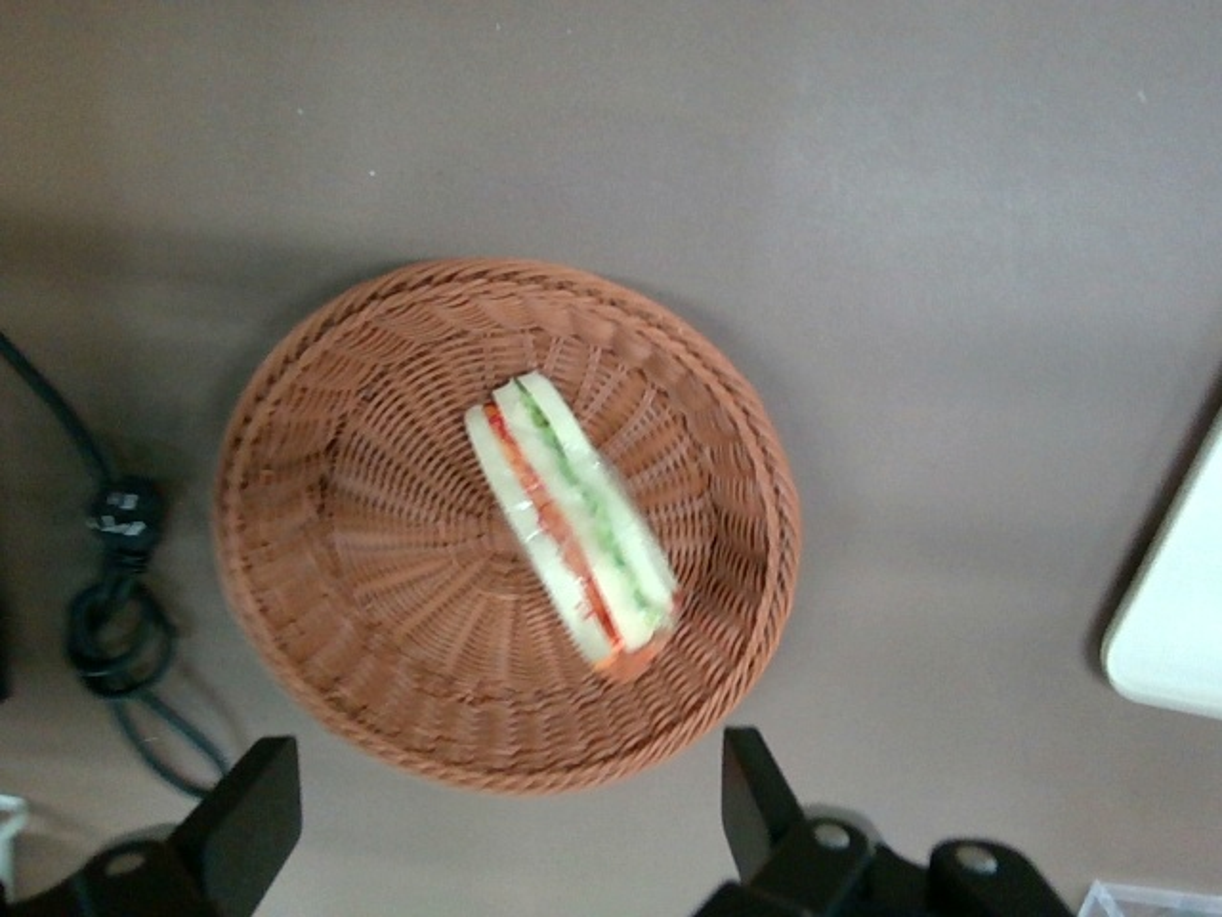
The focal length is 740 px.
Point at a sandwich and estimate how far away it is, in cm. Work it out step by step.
Position in the image: (571, 520)
Opposite edges: (525, 555), (627, 499)
Size in the image = √((627 - 525)² + (555 - 499)²) = 116 px
Physical size ≈ 5.1 cm
Depth = focal length · physical size / size in the image = 740 · 5.1 / 116 = 32.5 cm
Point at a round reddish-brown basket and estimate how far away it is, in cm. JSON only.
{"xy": [365, 574], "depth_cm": 42.3}
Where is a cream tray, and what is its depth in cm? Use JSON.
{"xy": [1175, 612], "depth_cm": 43.5}
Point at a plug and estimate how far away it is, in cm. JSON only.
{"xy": [119, 574], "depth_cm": 42.0}
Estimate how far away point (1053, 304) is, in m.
0.381
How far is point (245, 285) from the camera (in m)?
0.382
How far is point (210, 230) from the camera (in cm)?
37.2
